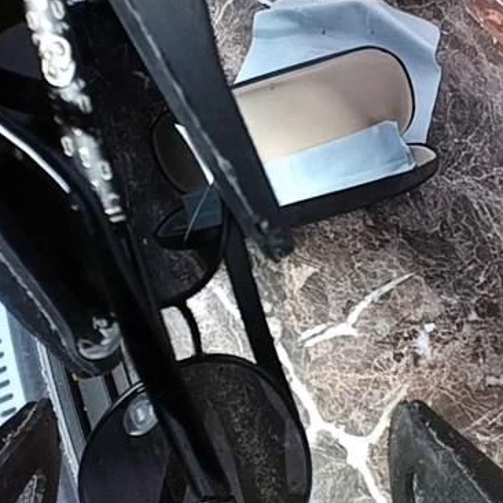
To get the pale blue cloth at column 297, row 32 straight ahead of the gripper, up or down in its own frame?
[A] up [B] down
A
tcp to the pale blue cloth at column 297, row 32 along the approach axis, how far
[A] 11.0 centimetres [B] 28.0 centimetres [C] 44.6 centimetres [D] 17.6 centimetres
B
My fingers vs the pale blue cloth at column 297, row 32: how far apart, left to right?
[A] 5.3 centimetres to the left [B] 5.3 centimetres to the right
B
